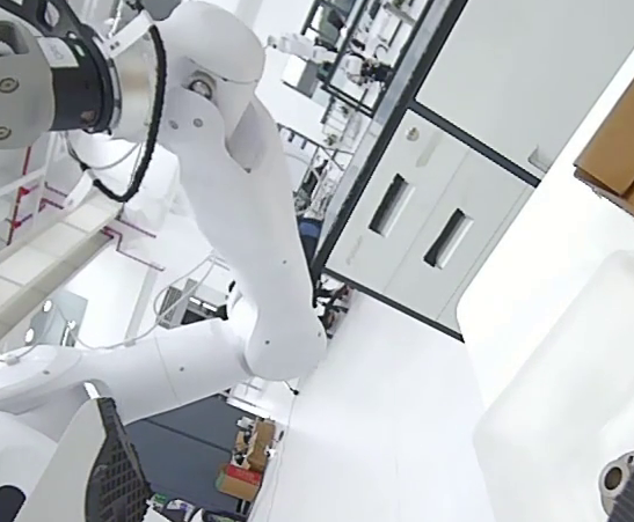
**What's the extra depth of point [113, 163] beyond point [625, 455], in cm?**
Looks like 7.7 cm.

**What's the extra depth of point [313, 470] beyond point [561, 435], in cm?**
Looks like 366.4 cm.

**What's the extra depth of point [2, 226] beyond point [306, 332], in cm?**
Looks like 627.4 cm.

**Depth to point [475, 177], please. Answer in cm.**
102.2 cm.

**Could you tell me how far apart point [313, 470] and point [306, 332] really are, in cm?**
Roughly 381.6 cm.

